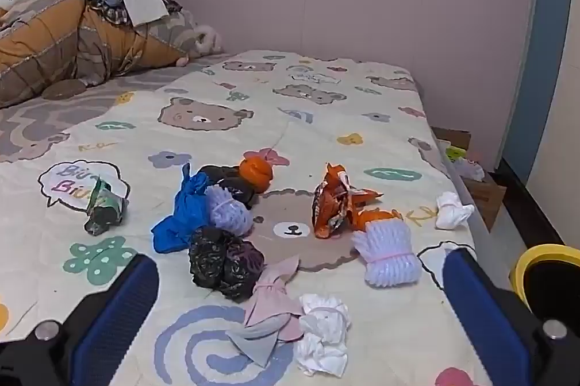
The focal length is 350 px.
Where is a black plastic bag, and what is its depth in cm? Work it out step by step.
Pixel: (227, 265)
Edges: (189, 248), (258, 277)
Apparent span = √((258 − 189)² + (277 − 248)²) = 75 px
Real span ≈ 7.6 cm
Distance from the camera = focal length × real span / apparent span = 350 × 7.6 / 75 = 35.5 cm
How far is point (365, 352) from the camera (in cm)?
28.3
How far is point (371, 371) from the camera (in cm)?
26.2
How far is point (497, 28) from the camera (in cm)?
158.0
